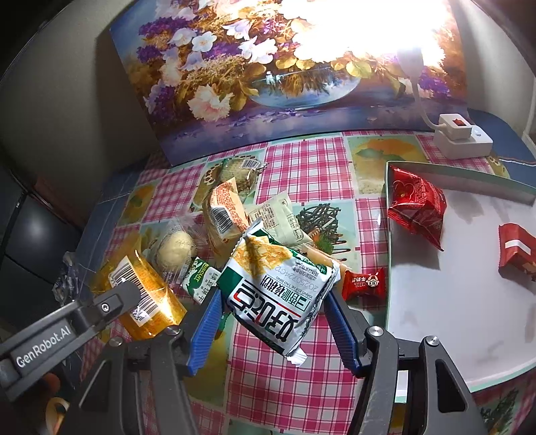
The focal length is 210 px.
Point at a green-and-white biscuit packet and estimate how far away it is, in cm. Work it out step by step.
Location: (278, 284)
Edge pixels: (252, 333), (299, 253)
Apparent size = sqrt((299 - 252)**2 + (333 - 253)**2) = 93 px
Real size ~ 5.2 cm
Distance from the camera = focal length * real size / apparent size = 210 * 5.2 / 93 = 11.7 cm
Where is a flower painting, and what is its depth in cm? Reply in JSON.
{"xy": [268, 73], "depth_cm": 23.9}
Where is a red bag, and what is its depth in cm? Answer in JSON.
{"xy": [417, 209], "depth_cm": 14.8}
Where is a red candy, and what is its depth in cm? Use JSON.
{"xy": [363, 280], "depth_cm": 16.6}
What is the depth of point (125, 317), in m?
0.12
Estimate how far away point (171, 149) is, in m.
0.37
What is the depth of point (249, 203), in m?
0.27
